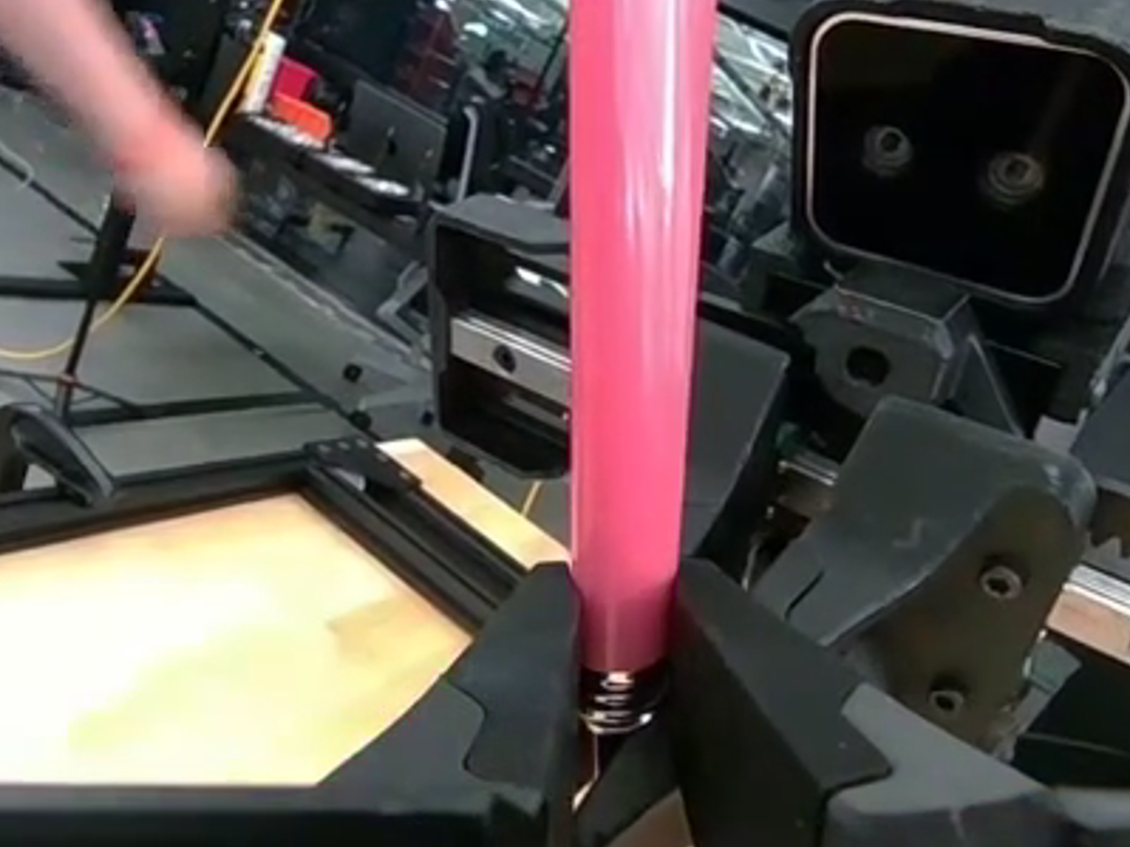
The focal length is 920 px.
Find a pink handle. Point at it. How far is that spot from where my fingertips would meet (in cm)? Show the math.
Where the fingertips would meet: at (615, 600), depth ≈ 11.0 cm
Pink handle: at (649, 216), depth ≈ 8.0 cm
Forward = object depth − fingertip depth = 8.0 − 11.0 = -3.0 cm
Right of the fingertips ≈ 0.0 cm
Down from the fingertips ≈ -3.9 cm
Distance = √(forward² + right² + down²) = √((-3.0)² + 0.0² + (-3.9)²) = 4.9 cm
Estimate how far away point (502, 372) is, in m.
0.19
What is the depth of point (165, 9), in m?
2.12
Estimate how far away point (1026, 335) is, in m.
0.15
